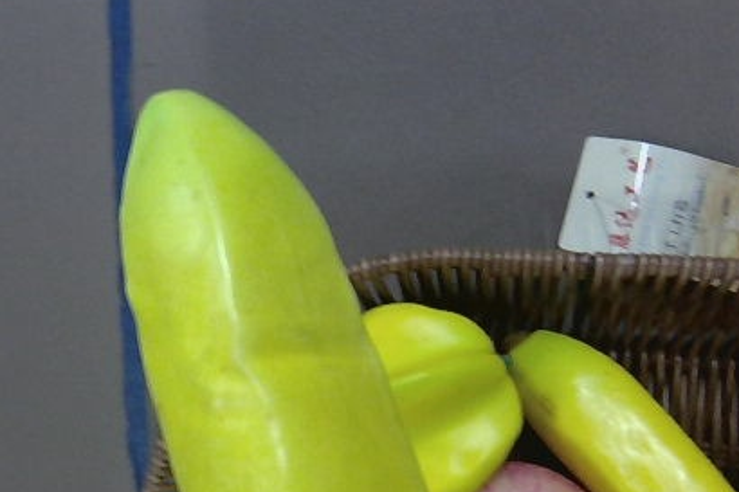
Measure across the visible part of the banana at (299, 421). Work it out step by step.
Physical size ≈ 3.8 cm
Endpoints: (170, 451), (391, 401)
Apparent size = √((391 - 170)² + (451 - 401)²) = 227 px
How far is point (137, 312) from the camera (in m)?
0.146
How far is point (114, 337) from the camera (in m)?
0.344
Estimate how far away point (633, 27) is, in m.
0.296
